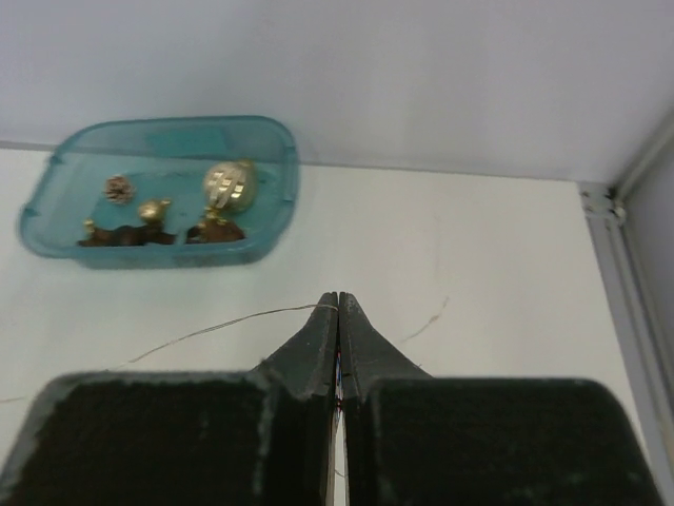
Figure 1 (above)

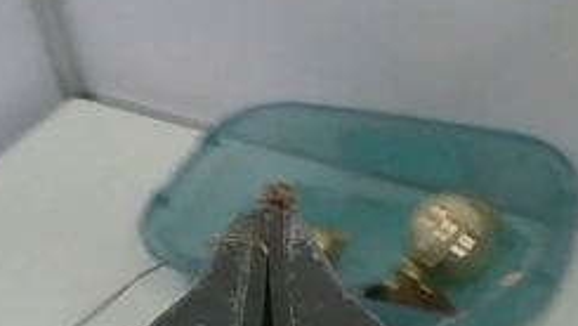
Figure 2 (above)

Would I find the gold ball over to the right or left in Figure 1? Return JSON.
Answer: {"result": "left"}
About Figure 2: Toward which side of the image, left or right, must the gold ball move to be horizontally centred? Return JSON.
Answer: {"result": "left"}
